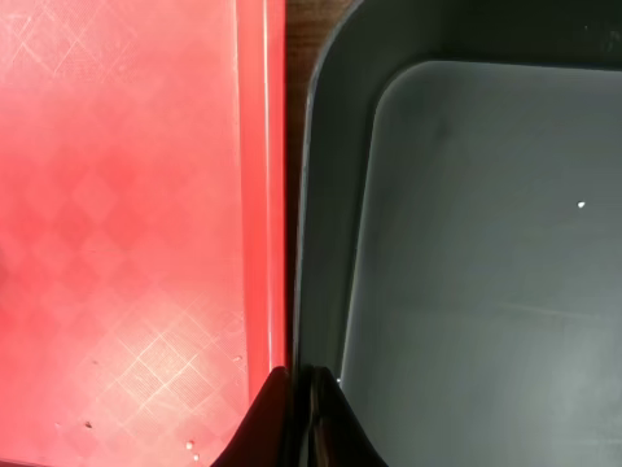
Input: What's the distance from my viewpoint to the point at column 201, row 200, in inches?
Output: 4.8 inches
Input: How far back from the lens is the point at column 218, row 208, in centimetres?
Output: 12.0 centimetres
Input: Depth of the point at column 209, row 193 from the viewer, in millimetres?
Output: 120 millimetres
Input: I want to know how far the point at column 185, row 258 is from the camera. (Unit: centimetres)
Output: 12.6 centimetres
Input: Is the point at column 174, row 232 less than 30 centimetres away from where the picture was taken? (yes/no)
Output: yes
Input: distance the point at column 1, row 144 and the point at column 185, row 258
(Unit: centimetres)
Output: 6.9 centimetres
